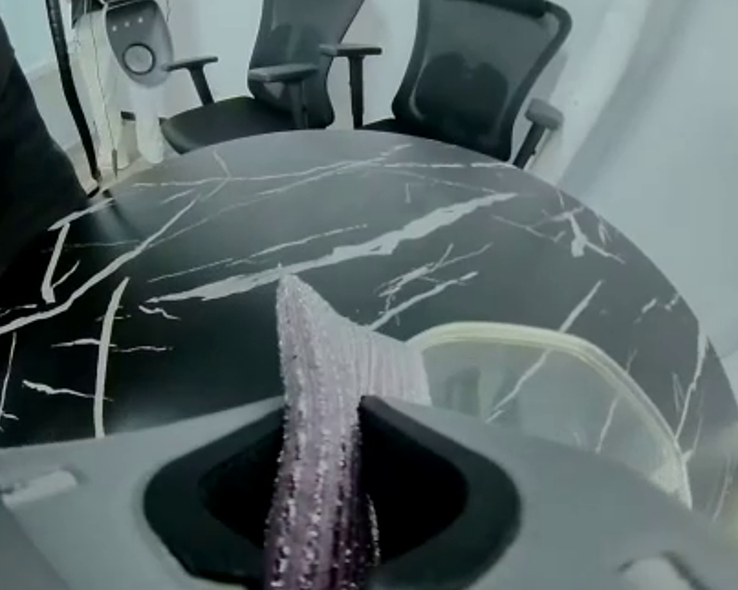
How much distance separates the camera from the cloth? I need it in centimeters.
8.4

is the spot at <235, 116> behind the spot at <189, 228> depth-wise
yes

